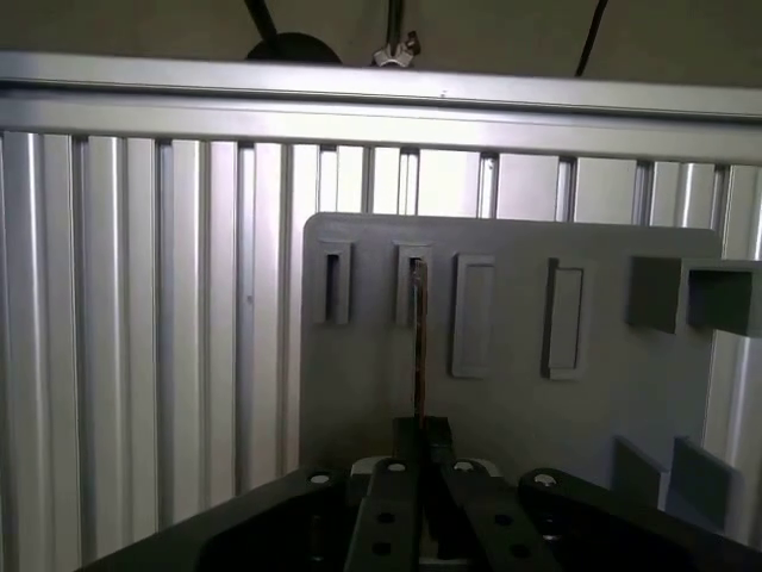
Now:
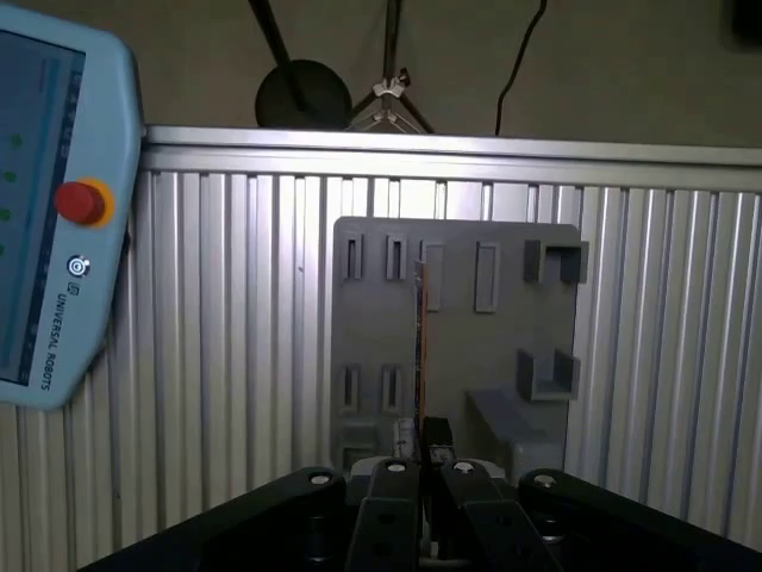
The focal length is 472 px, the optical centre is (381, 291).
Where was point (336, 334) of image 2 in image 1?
[307, 414]
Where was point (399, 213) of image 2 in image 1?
[417, 207]
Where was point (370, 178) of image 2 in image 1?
[368, 147]
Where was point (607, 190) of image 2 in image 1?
out of view
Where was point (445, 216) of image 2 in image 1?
[495, 212]
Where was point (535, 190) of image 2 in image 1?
[647, 170]
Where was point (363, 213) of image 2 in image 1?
[356, 207]
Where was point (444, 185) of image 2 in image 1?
[494, 160]
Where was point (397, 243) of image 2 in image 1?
[414, 261]
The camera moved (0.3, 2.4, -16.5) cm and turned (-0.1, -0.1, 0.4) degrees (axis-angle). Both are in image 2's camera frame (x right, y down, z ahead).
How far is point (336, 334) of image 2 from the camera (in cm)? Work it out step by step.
Match in image 1: (307, 414)
Lens distortion: small
With the camera's turn undone = (307, 414) rotated by (0.1, 0.1, -0.4) degrees = (309, 414)
Disparity in y = 414 − 334 = 80 px
Pixels from centre = 414 − 291 = 123 px
Depth = (focal length × move down − pixels from centre × move ahead) ÷ disparity = (472 × 2.4 − 123 × (-16.5)) ÷ 80 = (1132.8 − (-2029.5)) ÷ 80 = 3162.3 ÷ 80 = 39.5 cm
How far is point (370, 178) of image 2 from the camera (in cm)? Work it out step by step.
Match in image 1: (368, 147)
Lens distortion: small
With the camera's turn undone = (368, 147) rotated by (0.1, 0.1, -0.4) degrees = (368, 146)
Disparity in y = 146 − 178 = -32 px
Pixels from centre = 146 − 291 = -145 px
Depth = (focal length × move down − pixels from centre × move ahead) ÷ disparity = (472 × 2.4 − (-145) × (-16.5)) ÷ (-32) = (1132.8 − 2392.5) ÷ (-32) = -1259.7 ÷ (-32) = 39.4 cm
